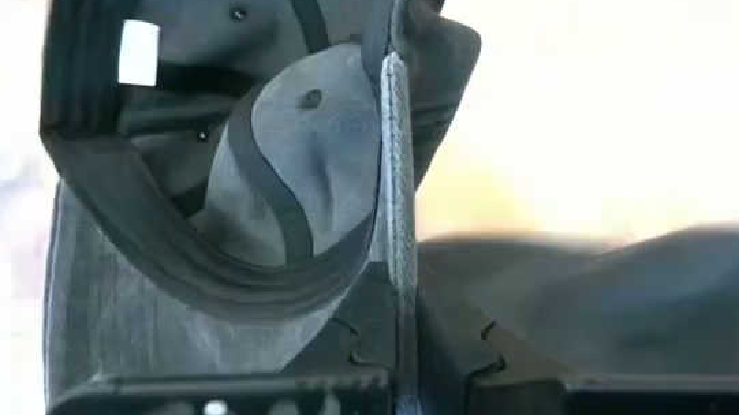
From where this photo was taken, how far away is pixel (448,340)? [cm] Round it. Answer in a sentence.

Along the camera's viewing axis, pixel (448,340) is 7 cm out.

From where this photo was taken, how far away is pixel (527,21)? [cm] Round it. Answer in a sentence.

Along the camera's viewing axis, pixel (527,21) is 36 cm out.

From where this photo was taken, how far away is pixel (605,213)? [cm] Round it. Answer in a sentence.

Along the camera's viewing axis, pixel (605,213) is 29 cm out.

